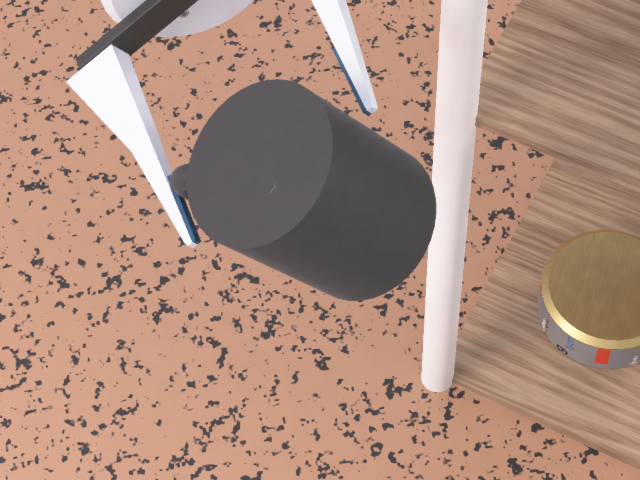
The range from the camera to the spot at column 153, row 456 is 99.2 centimeters.
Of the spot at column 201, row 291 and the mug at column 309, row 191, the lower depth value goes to the mug at column 309, row 191.
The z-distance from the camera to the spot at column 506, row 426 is 99.5 centimeters.
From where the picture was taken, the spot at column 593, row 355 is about 98.9 centimeters away.
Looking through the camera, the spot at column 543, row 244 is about 105.4 centimeters away.
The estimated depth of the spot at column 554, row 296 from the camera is 99.4 centimeters.
